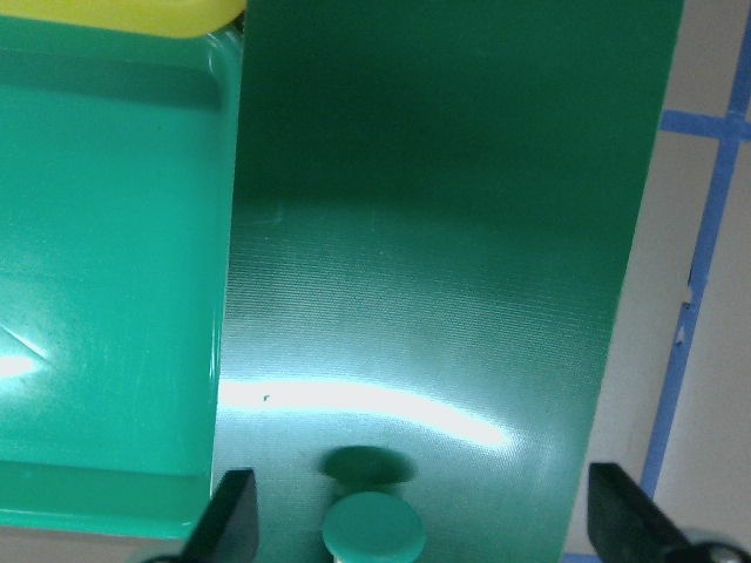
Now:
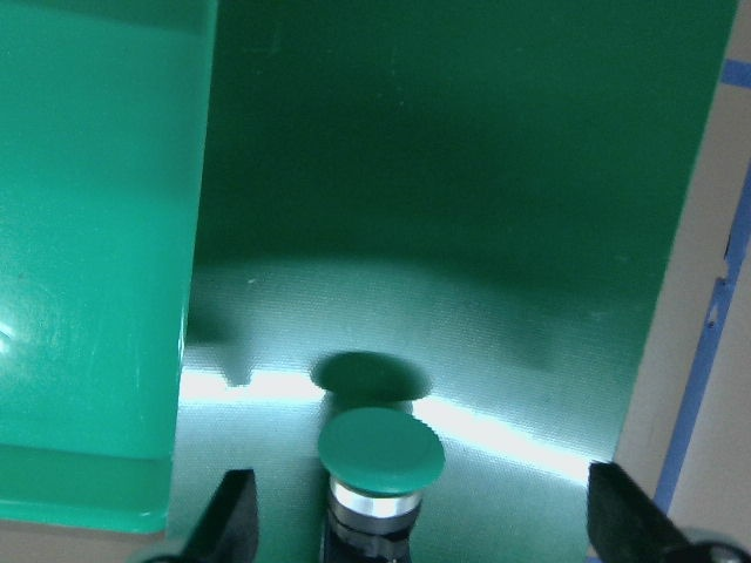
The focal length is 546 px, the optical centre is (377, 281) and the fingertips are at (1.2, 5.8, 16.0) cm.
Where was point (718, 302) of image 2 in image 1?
[685, 324]
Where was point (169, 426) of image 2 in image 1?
[204, 446]
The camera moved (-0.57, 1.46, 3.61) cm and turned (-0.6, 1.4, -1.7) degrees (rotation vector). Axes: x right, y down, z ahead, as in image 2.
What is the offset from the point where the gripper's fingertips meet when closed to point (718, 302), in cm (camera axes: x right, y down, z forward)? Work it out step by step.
Same point in image 1: (685, 324)
Lens distortion: small
Corrected for the turn = (685, 324) rotated by (0.6, -1.4, 1.7) degrees = (666, 327)
Parallax in x = 666 - 718 = -52 px
Pixels from centre = 666 - 377 = 289 px
Depth = (focal length * move right - pixels from centre * move ahead) / parallax = (546 * (-0.57) - 289 * 3.61) / (-52) = (-311.22 - 1043.29) / (-52) = -1354.51 / (-52) = 26.0 cm
Right of the camera = (x - centre x) * depth / focal length = (718 - 377) * 26.0 / 546 = 16.2 cm
Down from the camera = (y - centre y) * depth / focal length = (302 - 281) * 26.0 / 546 = 1.0 cm
Offset = (right, down, depth) - fingertips = (16.2, 1.0, 26.0) - (1.2, 5.8, 16.0) = (15.0, -4.8, 10.0) cm
Would the fingertips close on that exact spot? no
